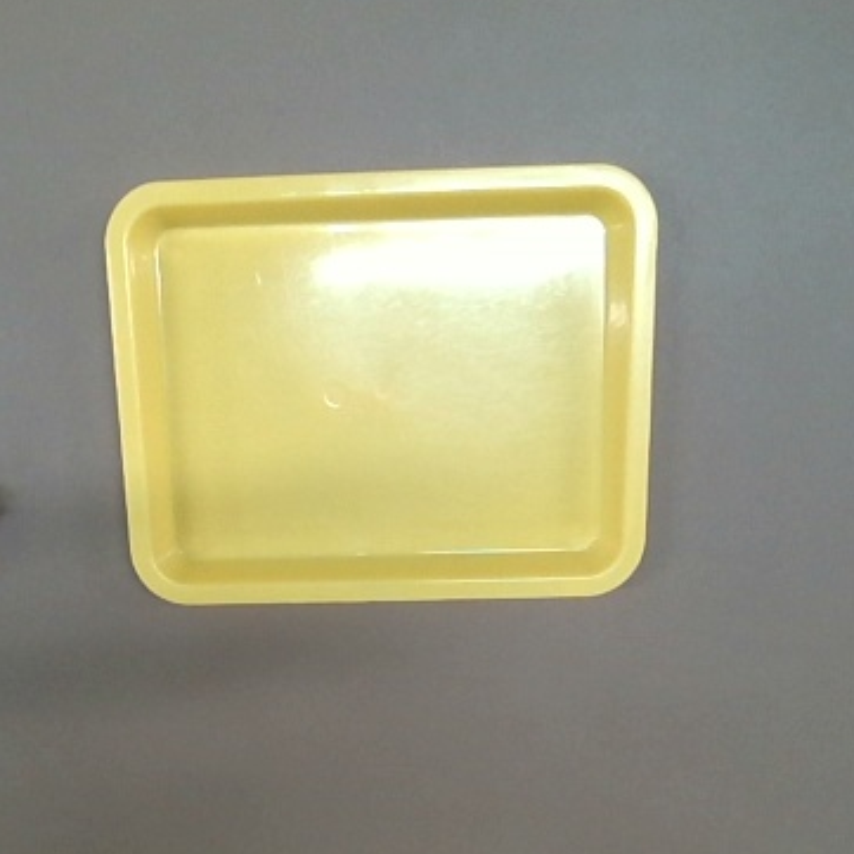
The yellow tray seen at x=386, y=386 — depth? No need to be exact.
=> 593 millimetres
